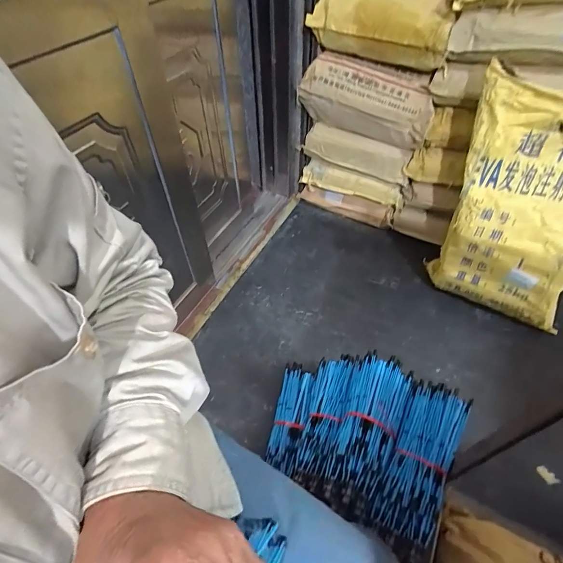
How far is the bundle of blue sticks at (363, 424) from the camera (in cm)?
74.4
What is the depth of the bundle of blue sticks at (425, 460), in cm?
67.6
